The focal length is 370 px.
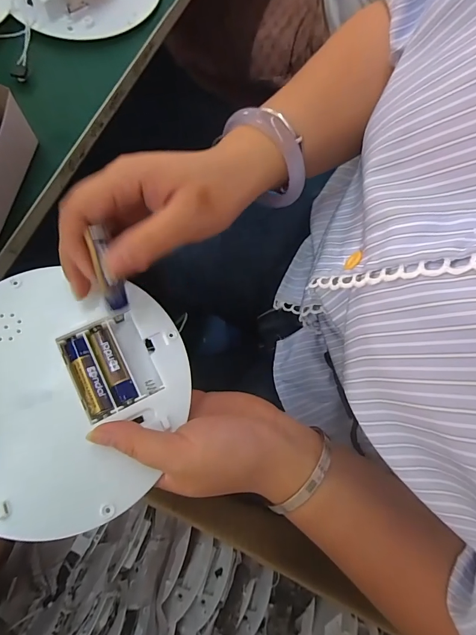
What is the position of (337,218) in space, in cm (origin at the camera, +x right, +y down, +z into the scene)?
(6.6, -6.7, 25.1)

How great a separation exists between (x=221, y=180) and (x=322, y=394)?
0.670ft

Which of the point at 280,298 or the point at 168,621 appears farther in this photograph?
the point at 168,621

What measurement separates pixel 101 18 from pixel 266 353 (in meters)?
0.352

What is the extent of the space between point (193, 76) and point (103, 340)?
62.5 centimetres

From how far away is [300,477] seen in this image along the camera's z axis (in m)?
0.213

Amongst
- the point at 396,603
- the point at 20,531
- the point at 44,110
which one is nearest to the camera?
the point at 20,531

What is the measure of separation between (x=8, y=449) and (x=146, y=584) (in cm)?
39.0

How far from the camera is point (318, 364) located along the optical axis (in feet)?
1.070

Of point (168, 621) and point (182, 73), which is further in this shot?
point (182, 73)

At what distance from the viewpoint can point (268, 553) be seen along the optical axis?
14.24 inches

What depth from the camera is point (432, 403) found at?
7.90 inches

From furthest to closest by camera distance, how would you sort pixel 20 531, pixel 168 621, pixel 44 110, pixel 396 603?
pixel 168 621 → pixel 44 110 → pixel 396 603 → pixel 20 531

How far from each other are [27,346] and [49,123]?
0.686 ft

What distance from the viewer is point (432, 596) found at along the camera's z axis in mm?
224

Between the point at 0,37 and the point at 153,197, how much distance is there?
0.896ft

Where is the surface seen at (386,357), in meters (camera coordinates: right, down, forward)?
(0.087, 0.024, 0.226)

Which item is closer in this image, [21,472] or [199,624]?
[21,472]

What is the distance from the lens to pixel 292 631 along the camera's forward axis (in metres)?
0.495

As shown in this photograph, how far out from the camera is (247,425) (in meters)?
0.208

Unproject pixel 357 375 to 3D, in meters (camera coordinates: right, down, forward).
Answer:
(0.079, 0.039, 0.254)

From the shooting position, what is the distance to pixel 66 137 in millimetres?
301

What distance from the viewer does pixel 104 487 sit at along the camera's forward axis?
19.9cm
